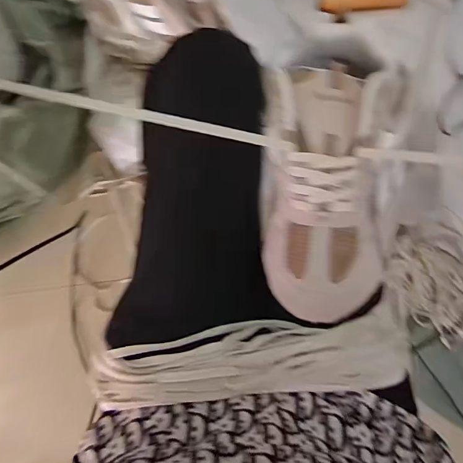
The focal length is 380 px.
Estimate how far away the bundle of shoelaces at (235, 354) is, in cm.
37.0
